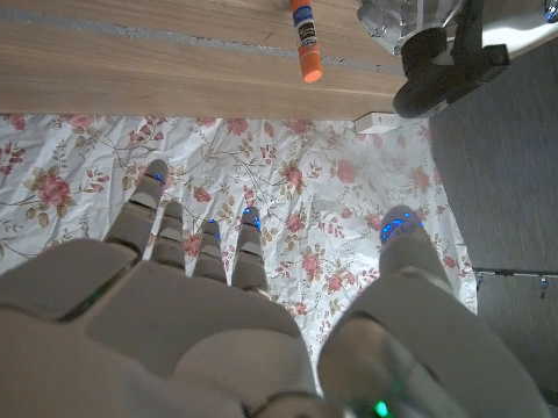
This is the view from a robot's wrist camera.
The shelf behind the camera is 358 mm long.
**Question:** Which is farther away in this picture, point (24, 253) or the glue stick at (303, 33)?
**Answer:** Point (24, 253).

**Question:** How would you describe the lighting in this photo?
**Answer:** Rather dim, with a hazy look

**Question:** What is the distance between the camera and the spot at (444, 62)?
**Answer:** Approx. 0.203 metres.

**Question:** What is the true 3D distance from the spot at (444, 62) to the glue stick at (303, 33)?
**Answer:** Approx. 0.220 metres.

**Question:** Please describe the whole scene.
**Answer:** A grey robot hand with spread fingers reaches over a wrinkled white cloth printed with pink flowers. Beyond it is a light wooden surface with an orange-capped glue stick and a clear object with a black part. A dark grey surface is visible along the right side.

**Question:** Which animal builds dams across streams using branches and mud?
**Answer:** The beaver

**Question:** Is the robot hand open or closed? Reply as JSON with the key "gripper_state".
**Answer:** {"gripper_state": "open"}

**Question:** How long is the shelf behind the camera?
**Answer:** The shelf behind the camera is 358 mm long.

**Question:** Find the depth of point (267, 150).
**Answer:** Approx. 0.746 metres.

